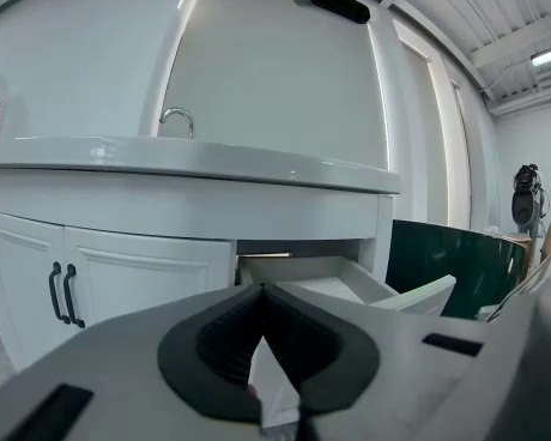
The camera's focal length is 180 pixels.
Give me the depth of the spot at pixel <191, 183>. Answer in cm.
Approximately 24.3 cm
Tell me the depth offset from the white cupboard at <135, 265> to the spot at pixel <359, 121>. Answer in cm.
Approximately 84.1 cm
If I drew a straight line from the white cupboard at <135, 265> to the spot at pixel <191, 183>, how long would it be, in cm?
Approximately 15.4 cm
What depth does the camera see the sink at <179, 155> at, in cm?
Approximately 21.5 cm
Can you tell me whether the spot at pixel <231, 272> or the spot at pixel <306, 43> is closer to the camera?
The spot at pixel <231, 272>
Between the sink at <179, 155> and the spot at pixel <187, 102>, how far is it, in cm?
Approximately 82.7 cm
I need to know: is the spot at pixel <187, 102> nearer the camera than the spot at pixel <170, 206> is? Return a boolean.
False
